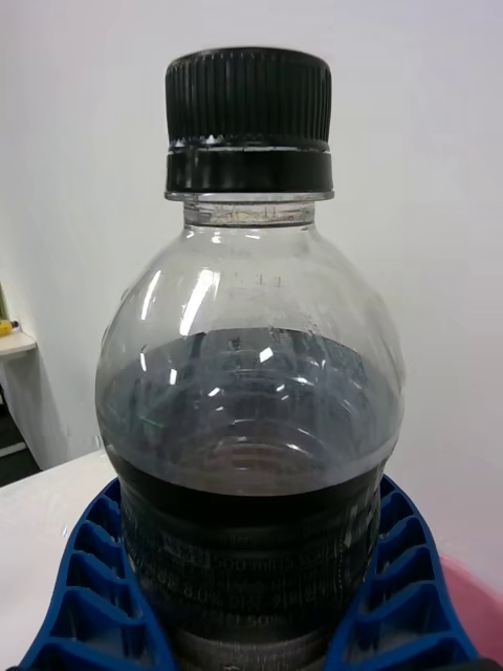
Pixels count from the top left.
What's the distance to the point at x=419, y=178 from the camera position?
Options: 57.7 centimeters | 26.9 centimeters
26.9 centimeters
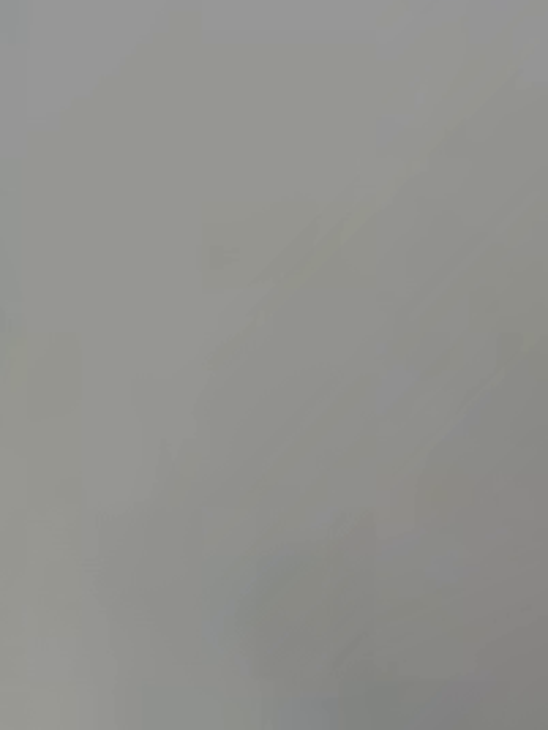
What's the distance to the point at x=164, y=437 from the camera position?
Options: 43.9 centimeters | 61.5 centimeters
43.9 centimeters
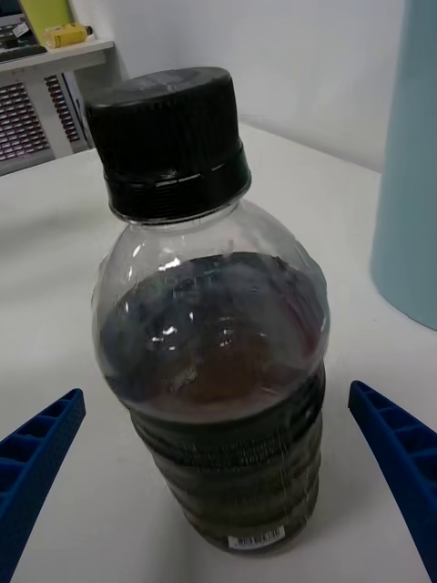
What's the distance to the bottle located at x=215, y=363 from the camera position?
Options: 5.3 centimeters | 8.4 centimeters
8.4 centimeters
